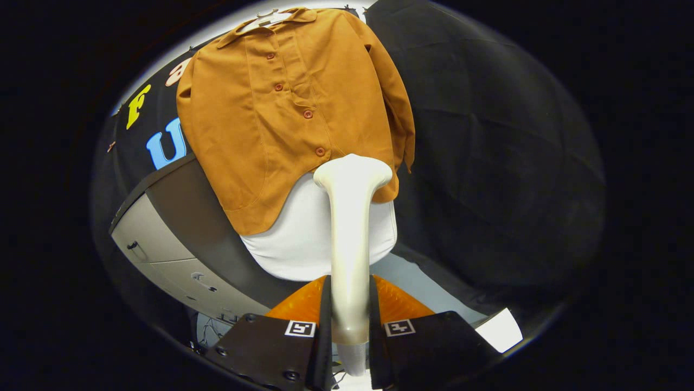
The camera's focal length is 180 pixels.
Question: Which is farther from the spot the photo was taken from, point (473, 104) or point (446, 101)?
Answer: Point (446, 101)

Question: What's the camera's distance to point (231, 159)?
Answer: 20.3 cm

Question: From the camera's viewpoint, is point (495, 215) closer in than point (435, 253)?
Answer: Yes

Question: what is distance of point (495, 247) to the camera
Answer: 49.3 cm

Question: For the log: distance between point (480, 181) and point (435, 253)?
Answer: 50.5 cm

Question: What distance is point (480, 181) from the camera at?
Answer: 49.4 cm

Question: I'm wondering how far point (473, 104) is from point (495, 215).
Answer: 44.2 cm

